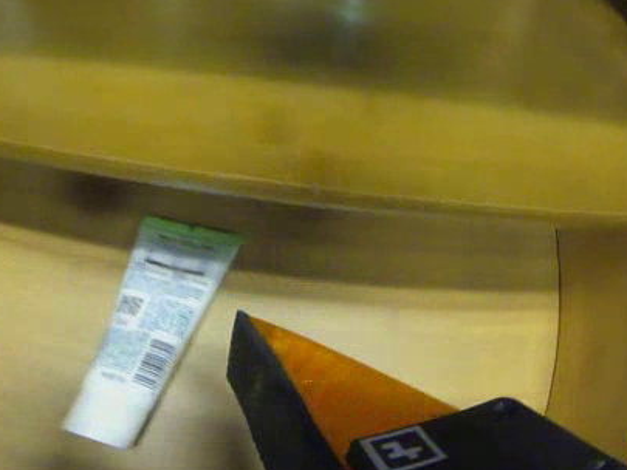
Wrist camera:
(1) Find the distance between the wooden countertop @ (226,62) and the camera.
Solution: About 19.3 cm.
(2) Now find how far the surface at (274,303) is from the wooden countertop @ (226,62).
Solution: About 14.8 cm.
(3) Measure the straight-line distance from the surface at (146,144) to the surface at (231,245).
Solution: About 12.2 cm.
